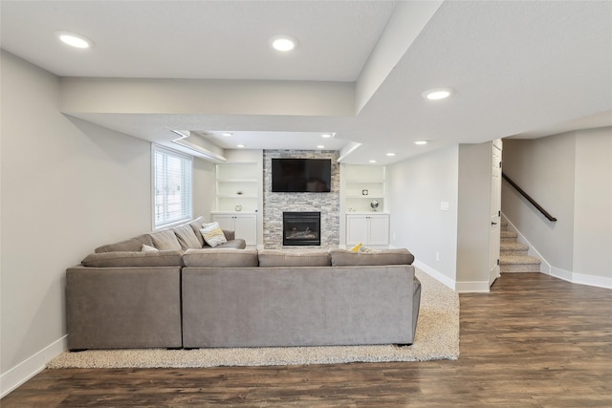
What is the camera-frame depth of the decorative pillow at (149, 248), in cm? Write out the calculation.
Edges: (140, 251), (159, 251)
Physical size across the view: about 20.4 cm
Size in pixels = 159 - 140 = 19 px
Focal length: about 260 px
Depth = focal length * physical size / size in pixels = 260 * 20.4 / 19 = 279.2 cm
